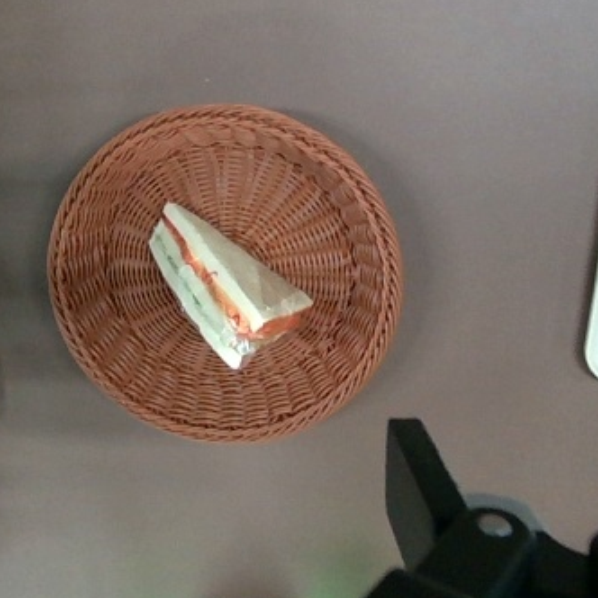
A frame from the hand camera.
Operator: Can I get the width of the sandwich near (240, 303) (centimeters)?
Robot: 7.1 centimeters
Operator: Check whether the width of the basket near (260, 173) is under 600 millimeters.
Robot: yep
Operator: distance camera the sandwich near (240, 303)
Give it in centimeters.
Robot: 51.9 centimeters
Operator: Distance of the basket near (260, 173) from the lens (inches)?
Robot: 23.5 inches
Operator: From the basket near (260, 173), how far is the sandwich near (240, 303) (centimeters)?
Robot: 12.6 centimeters
